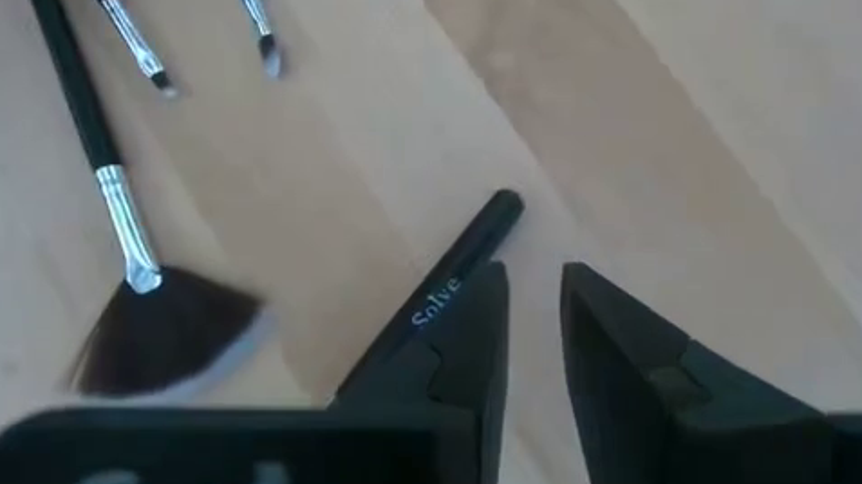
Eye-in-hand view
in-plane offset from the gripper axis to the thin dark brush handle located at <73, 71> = left by 14.0cm; up by 3.0cm
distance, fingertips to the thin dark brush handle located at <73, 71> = 16.8cm
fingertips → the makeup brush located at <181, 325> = 11.9cm
